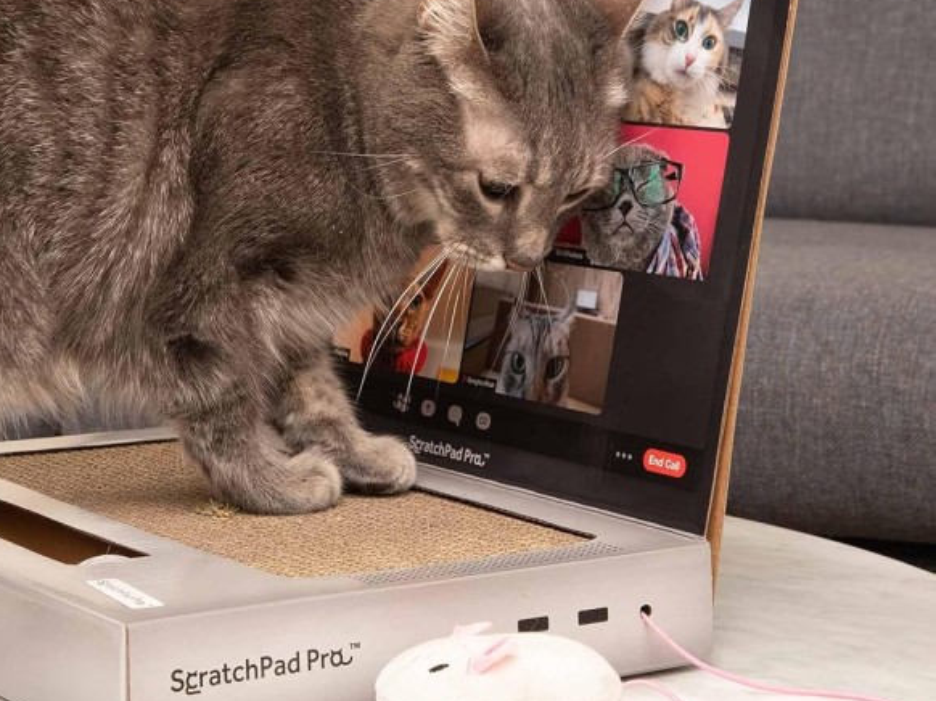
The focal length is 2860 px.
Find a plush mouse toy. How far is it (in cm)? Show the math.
Location: (499, 695)
Endpoints: (377, 692), (621, 692)
Size in pixels = 621 - 377 = 244 px
Actual size ~ 9.5 cm
Depth = focal length * actual size / size in pixels = 2860 * 9.5 / 244 = 111.4 cm
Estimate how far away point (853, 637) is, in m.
1.277
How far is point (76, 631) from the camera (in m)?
1.127
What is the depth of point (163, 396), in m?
1.366
